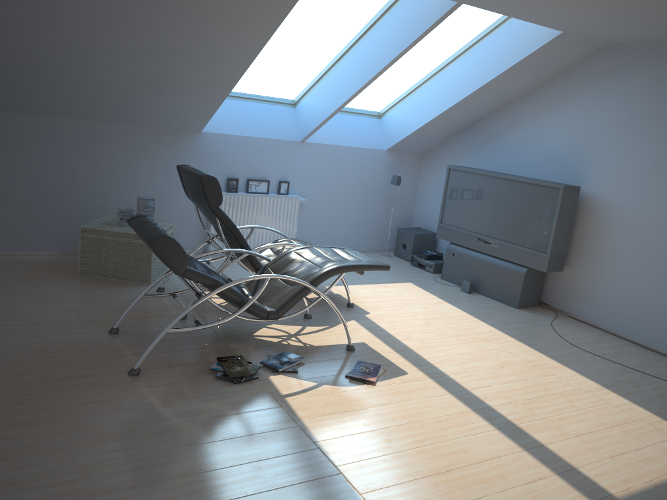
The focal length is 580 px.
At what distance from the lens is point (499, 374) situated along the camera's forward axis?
4630 mm

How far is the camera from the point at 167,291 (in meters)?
5.66

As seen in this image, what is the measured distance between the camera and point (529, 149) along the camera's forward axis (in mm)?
6933

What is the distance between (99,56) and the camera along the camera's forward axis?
16.8 ft

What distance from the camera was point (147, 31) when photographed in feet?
15.9

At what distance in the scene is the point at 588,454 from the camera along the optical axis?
3.56m

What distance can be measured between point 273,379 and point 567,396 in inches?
87.5

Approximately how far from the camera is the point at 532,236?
6392 mm

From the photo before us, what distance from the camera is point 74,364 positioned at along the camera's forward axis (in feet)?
12.8

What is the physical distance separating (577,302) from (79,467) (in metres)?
5.33

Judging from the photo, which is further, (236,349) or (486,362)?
(486,362)

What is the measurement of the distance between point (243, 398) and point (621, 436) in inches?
99.0

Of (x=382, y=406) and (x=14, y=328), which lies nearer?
(x=382, y=406)

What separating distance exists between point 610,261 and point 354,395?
357 cm

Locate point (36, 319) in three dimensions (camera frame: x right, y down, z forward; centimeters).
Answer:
(-236, 55, 459)

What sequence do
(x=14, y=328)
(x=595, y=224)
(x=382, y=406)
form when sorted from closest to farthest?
(x=382, y=406)
(x=14, y=328)
(x=595, y=224)

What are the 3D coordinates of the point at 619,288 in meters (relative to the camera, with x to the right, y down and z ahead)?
(2.95, 0.39, 5.96)

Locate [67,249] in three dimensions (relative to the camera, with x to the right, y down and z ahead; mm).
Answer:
(-2981, -11, 6471)

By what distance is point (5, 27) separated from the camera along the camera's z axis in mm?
4571

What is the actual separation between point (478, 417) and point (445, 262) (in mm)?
3697

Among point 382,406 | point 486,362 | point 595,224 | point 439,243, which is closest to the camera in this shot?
point 382,406

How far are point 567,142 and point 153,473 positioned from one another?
5.55 meters

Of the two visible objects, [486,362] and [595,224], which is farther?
[595,224]
